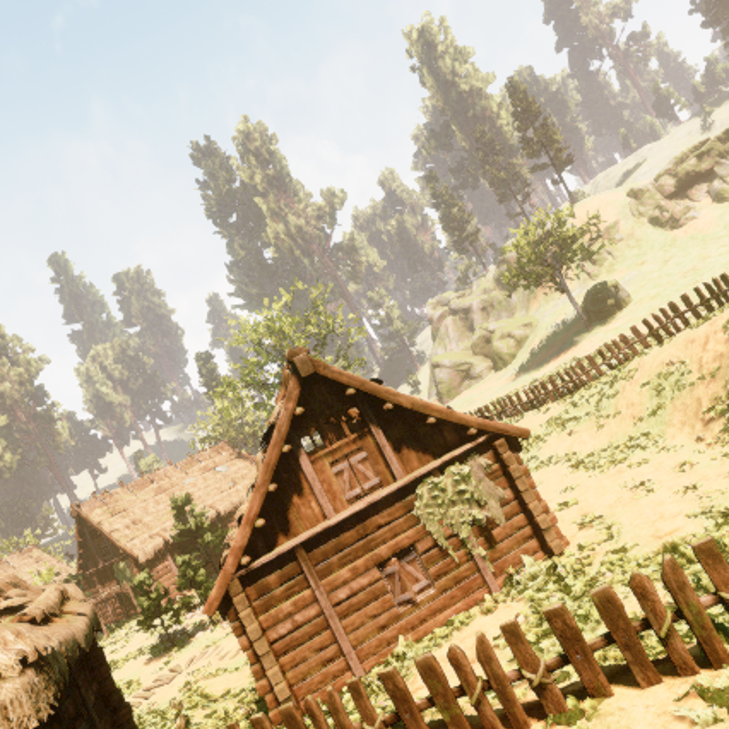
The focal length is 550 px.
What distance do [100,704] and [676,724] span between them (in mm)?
12166

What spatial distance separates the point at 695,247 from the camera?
45309 mm

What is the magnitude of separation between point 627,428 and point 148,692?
20473 millimetres

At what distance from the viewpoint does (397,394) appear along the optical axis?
14.5 metres

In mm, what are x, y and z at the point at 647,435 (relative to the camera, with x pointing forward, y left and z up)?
(20436, -10649, -2669)

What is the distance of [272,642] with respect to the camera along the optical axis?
1319 cm

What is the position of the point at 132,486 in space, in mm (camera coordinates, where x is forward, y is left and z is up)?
(37949, 15955, -8450)

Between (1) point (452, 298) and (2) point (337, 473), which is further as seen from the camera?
(1) point (452, 298)

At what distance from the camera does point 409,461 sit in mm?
14815

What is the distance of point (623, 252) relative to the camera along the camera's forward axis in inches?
2065

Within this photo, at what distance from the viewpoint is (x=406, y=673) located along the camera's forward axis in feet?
40.3

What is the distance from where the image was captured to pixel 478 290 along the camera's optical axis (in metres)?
71.5

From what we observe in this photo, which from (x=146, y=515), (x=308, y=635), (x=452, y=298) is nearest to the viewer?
(x=308, y=635)

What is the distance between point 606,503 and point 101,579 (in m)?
32.8

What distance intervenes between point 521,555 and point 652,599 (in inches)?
334

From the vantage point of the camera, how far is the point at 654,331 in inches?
946

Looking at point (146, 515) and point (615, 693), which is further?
point (146, 515)

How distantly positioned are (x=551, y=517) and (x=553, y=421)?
1240cm

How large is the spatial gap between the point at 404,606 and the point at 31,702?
27.7ft

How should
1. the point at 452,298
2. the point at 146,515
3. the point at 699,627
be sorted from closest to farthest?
the point at 699,627 < the point at 146,515 < the point at 452,298

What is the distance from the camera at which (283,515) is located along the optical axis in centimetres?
1405

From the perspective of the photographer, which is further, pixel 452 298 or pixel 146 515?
pixel 452 298

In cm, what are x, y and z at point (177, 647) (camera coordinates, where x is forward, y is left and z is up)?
(2413, 820, -1244)
